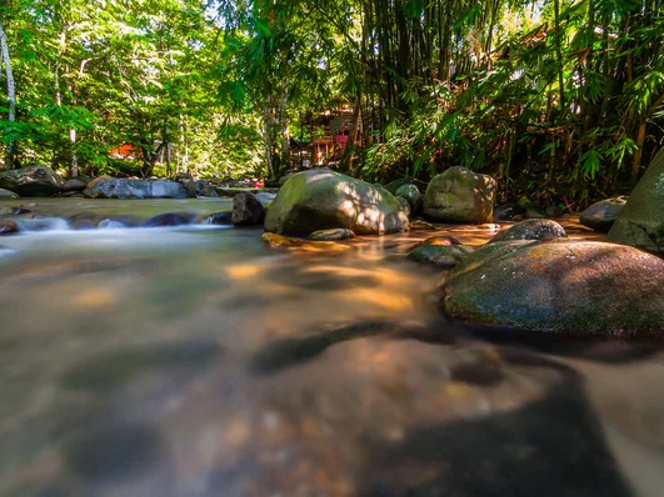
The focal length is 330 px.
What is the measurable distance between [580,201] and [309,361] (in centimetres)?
505

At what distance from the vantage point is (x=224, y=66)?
4.58 m

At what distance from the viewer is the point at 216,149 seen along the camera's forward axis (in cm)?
1871

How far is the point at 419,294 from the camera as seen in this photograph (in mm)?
1926

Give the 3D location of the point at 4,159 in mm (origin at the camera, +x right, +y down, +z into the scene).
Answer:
(-9265, -2531, 9626)

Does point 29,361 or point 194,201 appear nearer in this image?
point 29,361

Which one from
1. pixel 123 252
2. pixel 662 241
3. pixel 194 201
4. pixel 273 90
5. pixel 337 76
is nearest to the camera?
pixel 662 241

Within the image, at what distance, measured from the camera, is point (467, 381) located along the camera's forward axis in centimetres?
109

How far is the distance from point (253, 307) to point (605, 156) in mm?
4774

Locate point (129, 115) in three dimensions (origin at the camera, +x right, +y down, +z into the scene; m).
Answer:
(-7.14, -4.70, 11.91)

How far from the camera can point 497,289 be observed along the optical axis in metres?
1.52

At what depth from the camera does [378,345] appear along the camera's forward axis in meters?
1.34

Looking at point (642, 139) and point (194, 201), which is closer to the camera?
point (642, 139)

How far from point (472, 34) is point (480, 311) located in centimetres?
546

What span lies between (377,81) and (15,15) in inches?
345

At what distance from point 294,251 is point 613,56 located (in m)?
3.81

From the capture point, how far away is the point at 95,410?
0.96 metres

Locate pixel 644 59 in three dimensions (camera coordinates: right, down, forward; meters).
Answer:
(3.32, -2.01, 3.46)

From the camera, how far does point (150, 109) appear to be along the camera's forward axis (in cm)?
1132

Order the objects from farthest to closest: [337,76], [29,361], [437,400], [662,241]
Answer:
[337,76]
[662,241]
[29,361]
[437,400]

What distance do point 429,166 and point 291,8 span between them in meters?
3.21

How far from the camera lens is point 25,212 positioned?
5.26m

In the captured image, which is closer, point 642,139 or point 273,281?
point 273,281
